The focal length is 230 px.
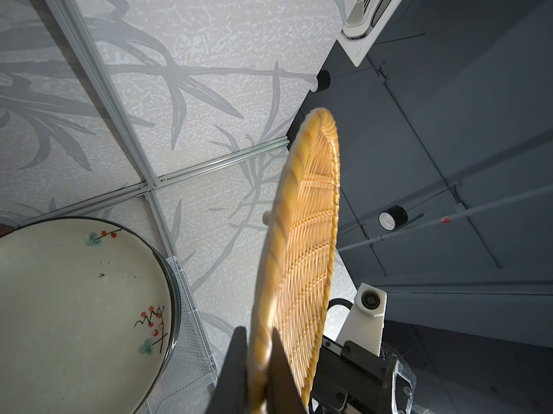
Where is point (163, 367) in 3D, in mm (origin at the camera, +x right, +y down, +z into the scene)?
(-115, 153, 227)

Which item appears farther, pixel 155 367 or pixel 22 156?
pixel 22 156

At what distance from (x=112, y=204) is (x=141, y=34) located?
0.567m

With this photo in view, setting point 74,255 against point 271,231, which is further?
point 74,255

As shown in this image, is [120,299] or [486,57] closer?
[120,299]

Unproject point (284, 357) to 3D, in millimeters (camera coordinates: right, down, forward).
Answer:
(2, 45, 75)

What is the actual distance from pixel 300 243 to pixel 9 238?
27.4cm

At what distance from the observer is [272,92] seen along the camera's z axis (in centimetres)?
69.5

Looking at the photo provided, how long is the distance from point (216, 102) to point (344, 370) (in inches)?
24.03

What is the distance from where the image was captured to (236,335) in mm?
86

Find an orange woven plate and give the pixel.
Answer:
(305,232)

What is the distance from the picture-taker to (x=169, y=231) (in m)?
0.792

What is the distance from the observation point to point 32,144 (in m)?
0.452

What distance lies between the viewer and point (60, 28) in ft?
1.030

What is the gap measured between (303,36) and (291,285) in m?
0.592

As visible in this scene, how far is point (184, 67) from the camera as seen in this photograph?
18.71 inches

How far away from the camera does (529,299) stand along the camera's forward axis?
6.219ft

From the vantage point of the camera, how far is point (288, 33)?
52.9 centimetres
